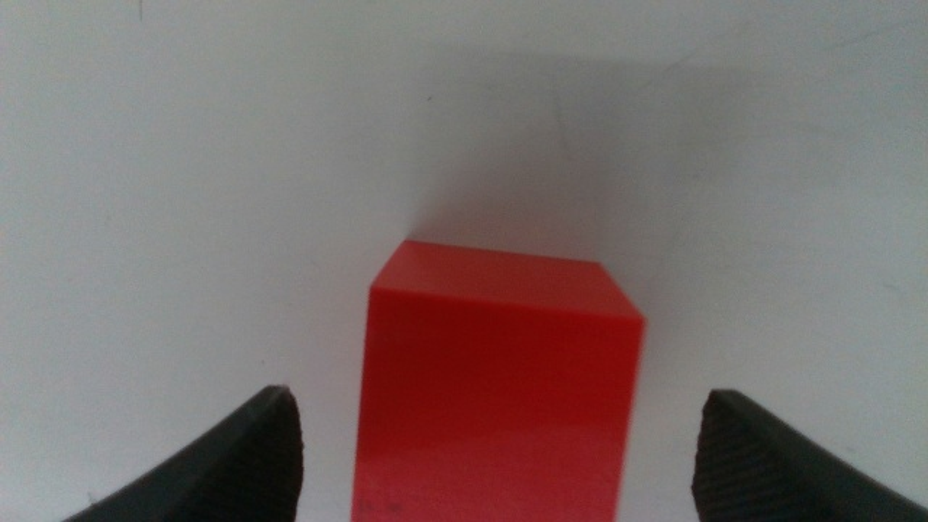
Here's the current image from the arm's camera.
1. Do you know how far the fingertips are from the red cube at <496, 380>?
Distance is 1.0 centimeters.
